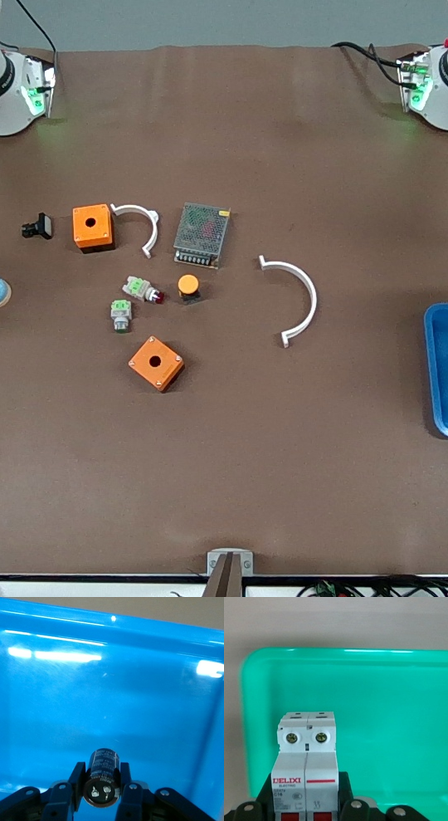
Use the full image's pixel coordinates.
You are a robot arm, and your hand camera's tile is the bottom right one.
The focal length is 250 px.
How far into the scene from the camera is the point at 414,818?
0.11m

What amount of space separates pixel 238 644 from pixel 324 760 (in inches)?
9.01

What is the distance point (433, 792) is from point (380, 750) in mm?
113

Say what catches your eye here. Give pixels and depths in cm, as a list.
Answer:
- green tray (418, 727): 35.1 cm
- circuit breaker (307, 761): 14.3 cm

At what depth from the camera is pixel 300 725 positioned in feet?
0.50

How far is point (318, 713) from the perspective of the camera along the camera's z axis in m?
0.18

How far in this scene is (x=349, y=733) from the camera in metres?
0.35

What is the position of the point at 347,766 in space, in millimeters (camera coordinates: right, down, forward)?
(16, 85, 366)

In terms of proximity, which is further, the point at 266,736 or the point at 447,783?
the point at 447,783

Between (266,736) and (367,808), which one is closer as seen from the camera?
(367,808)

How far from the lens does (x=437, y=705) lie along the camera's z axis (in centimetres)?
34.1

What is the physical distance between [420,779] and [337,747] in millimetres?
137

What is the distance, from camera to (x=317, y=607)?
0.968ft

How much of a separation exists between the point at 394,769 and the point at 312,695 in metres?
0.17

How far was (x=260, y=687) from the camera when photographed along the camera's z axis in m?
0.31

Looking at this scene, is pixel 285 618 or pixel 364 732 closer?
pixel 285 618

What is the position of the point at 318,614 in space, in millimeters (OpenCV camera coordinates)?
(-22, -118, 297)

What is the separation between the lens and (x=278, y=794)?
134 mm
